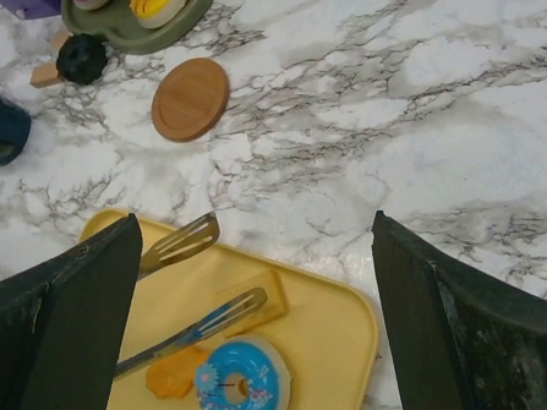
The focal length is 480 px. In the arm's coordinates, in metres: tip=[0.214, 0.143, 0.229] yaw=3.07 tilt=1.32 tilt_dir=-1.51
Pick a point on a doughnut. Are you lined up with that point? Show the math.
Doughnut: pixel (242, 383)
Where the gripper would land if it went straight down: (408, 308)
Error right in the image ≈ -0.115 m
Error up in the image ≈ -0.046 m
Image right, in the arm's axes = (cos(yaw), sin(yaw)) = (cos(3.07), sin(3.07)) = (-0.997, 0.072)
Image up, in the arm's axes = (-sin(yaw), cos(yaw)) = (-0.072, -0.997)
Move = error right * image right + error up * image up = -0.115 * (-0.997, 0.072) + (-0.046) * (-0.072, -0.997) = (0.118, 0.038) m
Target = tip + move = (0.214, 0.143) + (0.118, 0.038) = (0.332, 0.181) m
Length of the move = sqrt(0.118^2 + 0.038^2) = 0.124 m
Lined up (within 0.02 m)? 0.124 >= 0.02, so no
